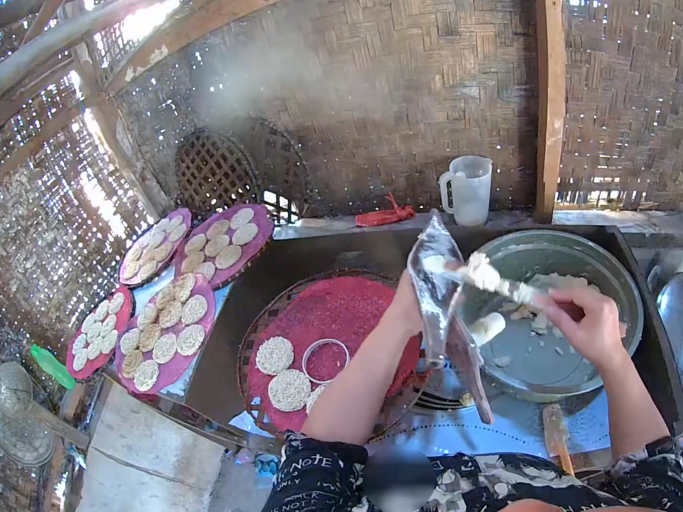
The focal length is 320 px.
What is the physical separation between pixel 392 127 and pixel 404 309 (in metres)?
0.558

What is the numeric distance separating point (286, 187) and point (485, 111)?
0.642 m

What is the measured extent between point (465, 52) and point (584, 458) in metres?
0.916

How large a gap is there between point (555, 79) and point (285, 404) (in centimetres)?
82.1

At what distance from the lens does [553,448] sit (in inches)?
17.53

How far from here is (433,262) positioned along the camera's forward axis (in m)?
0.369

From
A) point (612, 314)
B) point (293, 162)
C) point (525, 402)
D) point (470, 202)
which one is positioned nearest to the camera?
point (612, 314)

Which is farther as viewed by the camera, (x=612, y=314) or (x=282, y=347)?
(x=282, y=347)

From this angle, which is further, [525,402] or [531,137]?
[531,137]

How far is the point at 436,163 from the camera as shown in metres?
0.817

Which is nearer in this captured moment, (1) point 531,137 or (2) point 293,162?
(1) point 531,137

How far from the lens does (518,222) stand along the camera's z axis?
0.806 m

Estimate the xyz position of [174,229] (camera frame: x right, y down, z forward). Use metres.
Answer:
(-0.605, -0.089, 1.033)

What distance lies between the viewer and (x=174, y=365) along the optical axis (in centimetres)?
61.9

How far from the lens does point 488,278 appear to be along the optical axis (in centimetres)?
33.4

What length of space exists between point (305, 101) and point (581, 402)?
3.259ft

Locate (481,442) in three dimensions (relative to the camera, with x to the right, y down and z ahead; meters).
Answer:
(0.269, 0.388, 0.528)

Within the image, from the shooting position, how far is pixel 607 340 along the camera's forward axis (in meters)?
0.257

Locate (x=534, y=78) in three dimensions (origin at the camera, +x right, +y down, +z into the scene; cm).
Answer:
(42.9, -42.2, 55.8)

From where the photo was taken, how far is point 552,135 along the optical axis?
0.564 metres

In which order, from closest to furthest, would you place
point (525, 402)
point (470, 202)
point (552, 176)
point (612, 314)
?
point (612, 314) < point (525, 402) < point (552, 176) < point (470, 202)

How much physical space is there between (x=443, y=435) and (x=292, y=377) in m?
0.335

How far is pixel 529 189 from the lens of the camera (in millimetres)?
765
